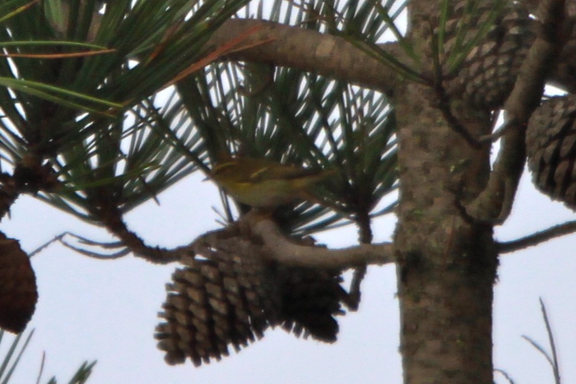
Roughly how long would you say the bird near <265, 180> is in centimeters? Roughly is fine.

10

What distance separates the bird near <265, 180> from the camera in centimeters? Roughly is fine.

98

gripper aperture needed for the bird near <265, 180> in centimeters? Roughly is fine.

4

